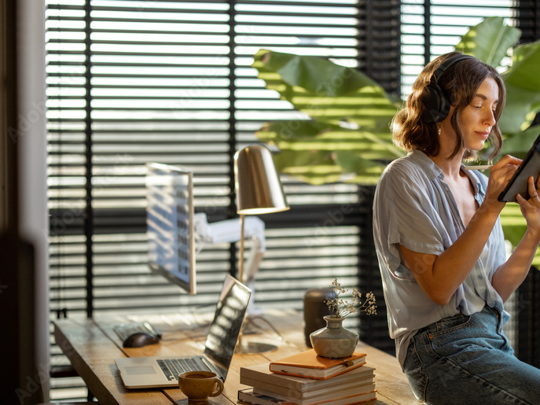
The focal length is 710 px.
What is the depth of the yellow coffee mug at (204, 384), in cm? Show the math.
Opposite edges: (178, 386), (224, 386)
Real size ≈ 11.0 cm
Apparent size = 224 - 178 = 46 px
Distance from the camera = focal length · real size / apparent size = 710 · 11.0 / 46 = 169.8 cm
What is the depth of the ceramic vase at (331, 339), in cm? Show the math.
Opposite edges: (309, 336), (358, 336)
Real size ≈ 12.2 cm
Apparent size = 358 - 309 = 49 px
Distance from the camera = focal length · real size / apparent size = 710 · 12.2 / 49 = 176.8 cm
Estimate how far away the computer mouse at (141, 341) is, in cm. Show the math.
Opposite edges: (123, 342), (159, 338)
Real size ≈ 12.5 cm
Apparent size = √((159 - 123)² + (342 - 338)²) = 36 px
Distance from the camera = focal length · real size / apparent size = 710 · 12.5 / 36 = 246.5 cm
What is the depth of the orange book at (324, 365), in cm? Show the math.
Opposite edges: (271, 362), (355, 367)
Real size ≈ 20.4 cm
Apparent size = √((355 - 271)² + (367 - 362)²) = 84 px
Distance from the camera = focal length · real size / apparent size = 710 · 20.4 / 84 = 172.4 cm
